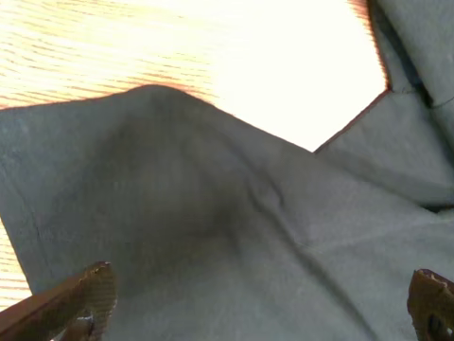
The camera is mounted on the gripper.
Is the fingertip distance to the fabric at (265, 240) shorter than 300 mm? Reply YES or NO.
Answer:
YES
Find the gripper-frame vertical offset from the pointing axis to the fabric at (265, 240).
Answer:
91 mm down
